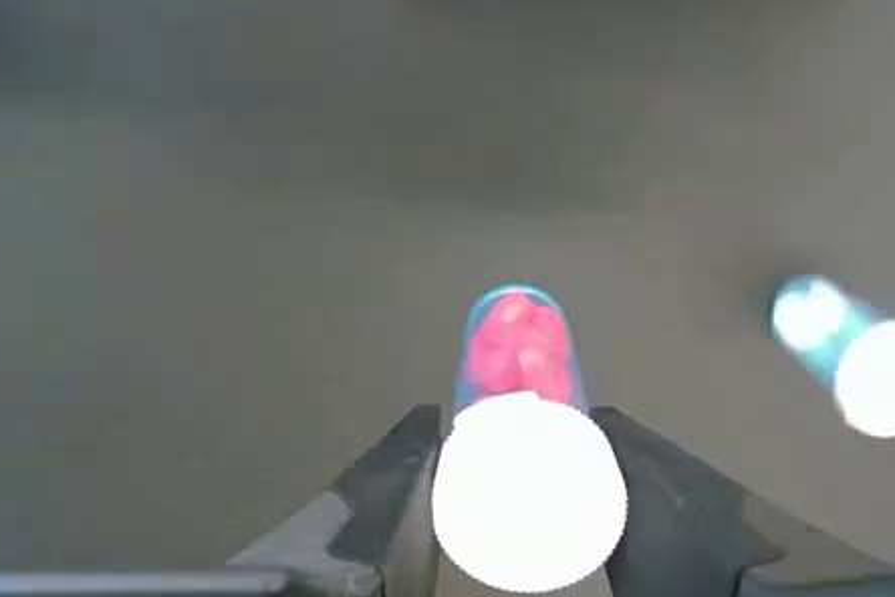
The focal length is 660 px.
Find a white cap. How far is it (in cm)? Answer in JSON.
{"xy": [529, 487], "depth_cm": 7.8}
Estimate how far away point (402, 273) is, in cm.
23.9
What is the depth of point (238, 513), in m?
0.287
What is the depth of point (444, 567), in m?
0.283
